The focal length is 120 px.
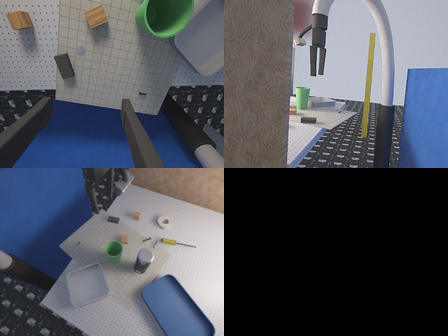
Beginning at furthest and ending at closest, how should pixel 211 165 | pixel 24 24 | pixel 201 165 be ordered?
pixel 201 165 > pixel 211 165 > pixel 24 24

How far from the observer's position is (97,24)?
24.4 centimetres

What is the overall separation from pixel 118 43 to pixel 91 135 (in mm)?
498

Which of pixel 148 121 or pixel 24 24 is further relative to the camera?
pixel 148 121

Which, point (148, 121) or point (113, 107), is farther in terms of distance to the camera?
point (148, 121)

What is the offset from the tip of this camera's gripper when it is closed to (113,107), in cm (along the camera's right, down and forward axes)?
(3.2, 4.2, 21.1)

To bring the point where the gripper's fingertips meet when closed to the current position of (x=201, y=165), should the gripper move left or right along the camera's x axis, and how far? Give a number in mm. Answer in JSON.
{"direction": "right", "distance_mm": 375}

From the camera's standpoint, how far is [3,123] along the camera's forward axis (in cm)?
126.0

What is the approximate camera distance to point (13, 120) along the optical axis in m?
1.25

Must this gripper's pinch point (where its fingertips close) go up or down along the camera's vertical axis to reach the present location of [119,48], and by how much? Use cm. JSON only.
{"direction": "up", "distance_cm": 10.7}

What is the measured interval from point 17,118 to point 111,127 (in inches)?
44.31

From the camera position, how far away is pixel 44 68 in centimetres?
29.8

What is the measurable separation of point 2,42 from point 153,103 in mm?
397

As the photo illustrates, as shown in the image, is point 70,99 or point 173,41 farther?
point 70,99

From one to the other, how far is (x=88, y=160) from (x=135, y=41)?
48.5 cm

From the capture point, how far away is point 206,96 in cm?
124.2

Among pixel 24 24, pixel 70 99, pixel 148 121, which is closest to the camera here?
pixel 24 24

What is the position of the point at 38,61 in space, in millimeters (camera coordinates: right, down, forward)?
(-172, -52, 290)

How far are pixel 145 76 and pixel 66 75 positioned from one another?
0.639 feet

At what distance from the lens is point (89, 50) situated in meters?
0.28

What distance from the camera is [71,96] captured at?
0.33 m

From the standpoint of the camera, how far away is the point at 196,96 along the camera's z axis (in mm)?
1238

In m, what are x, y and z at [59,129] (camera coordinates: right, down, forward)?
(-0.276, 0.242, 0.648)

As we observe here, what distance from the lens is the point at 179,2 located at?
0.18m

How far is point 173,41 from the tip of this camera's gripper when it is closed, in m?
0.23

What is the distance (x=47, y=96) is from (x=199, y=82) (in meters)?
1.18

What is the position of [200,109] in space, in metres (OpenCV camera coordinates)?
(0.947, 0.270, 1.311)
